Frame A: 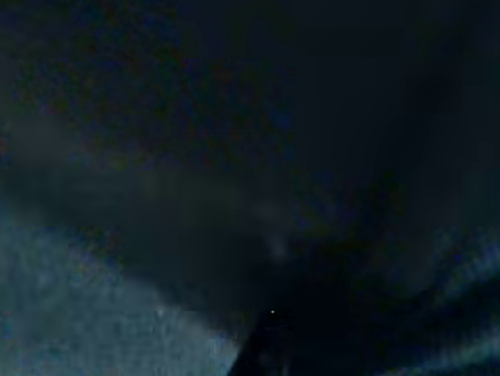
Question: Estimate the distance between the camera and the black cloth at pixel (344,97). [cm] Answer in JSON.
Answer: {"value_cm": 7.2}

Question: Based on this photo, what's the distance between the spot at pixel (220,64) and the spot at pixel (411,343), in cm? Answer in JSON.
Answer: {"value_cm": 6.1}

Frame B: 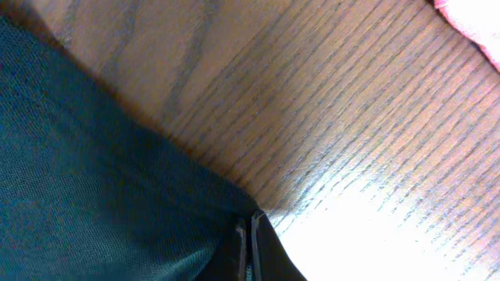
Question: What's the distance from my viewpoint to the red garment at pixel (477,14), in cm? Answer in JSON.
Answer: {"value_cm": 8.1}

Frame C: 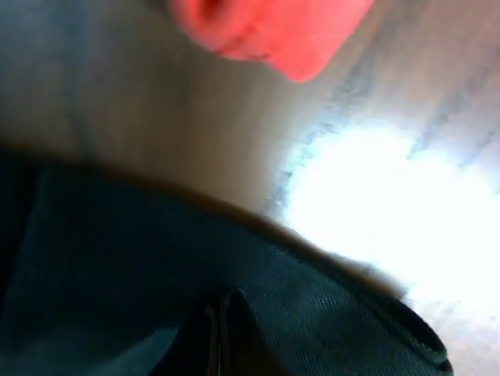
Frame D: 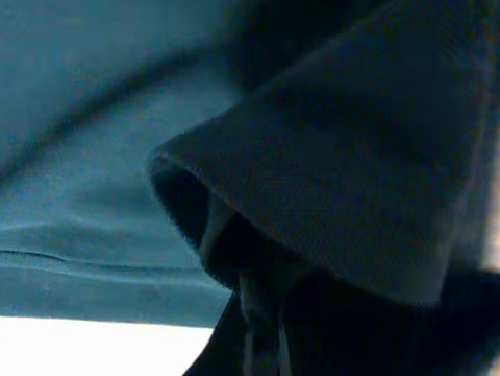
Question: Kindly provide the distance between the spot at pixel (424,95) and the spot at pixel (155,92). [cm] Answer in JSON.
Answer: {"value_cm": 8.2}

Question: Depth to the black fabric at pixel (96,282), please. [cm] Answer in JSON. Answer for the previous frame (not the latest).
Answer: {"value_cm": 8.9}

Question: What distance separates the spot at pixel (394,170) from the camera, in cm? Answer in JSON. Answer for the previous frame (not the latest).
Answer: {"value_cm": 8.5}

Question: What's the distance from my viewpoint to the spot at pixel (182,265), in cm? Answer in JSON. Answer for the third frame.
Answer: {"value_cm": 8.9}

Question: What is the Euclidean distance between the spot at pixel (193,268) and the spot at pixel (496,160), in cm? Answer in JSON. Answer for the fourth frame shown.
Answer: {"value_cm": 13.0}

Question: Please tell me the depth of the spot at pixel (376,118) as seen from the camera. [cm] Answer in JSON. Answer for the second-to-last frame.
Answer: {"value_cm": 7.9}

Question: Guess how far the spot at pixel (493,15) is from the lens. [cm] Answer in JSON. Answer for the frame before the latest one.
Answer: {"value_cm": 7.3}

